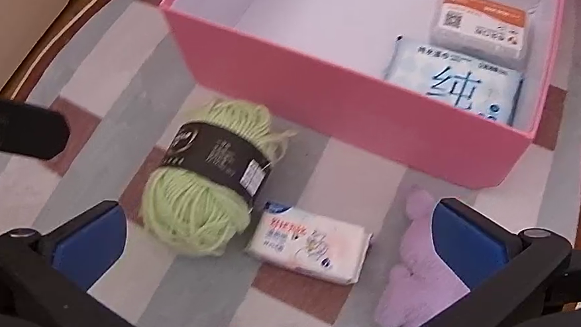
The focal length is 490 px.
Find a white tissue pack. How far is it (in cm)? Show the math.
Location: (313, 241)
Opposite edges: (255, 228), (364, 259)
Size in the image = sqrt((364 - 255)^2 + (259 - 228)^2) = 113 px
Physical size: about 8.3 cm
Depth = focal length * physical size / size in the image = 490 * 8.3 / 113 = 36.0 cm
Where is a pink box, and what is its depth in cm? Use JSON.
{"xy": [346, 121], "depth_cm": 37.6}
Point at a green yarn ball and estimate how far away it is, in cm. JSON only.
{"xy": [207, 184], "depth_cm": 32.3}
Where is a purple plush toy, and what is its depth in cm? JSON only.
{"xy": [413, 284], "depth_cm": 30.9}
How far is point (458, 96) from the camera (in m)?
0.394
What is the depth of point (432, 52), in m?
0.420
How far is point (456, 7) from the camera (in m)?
0.425
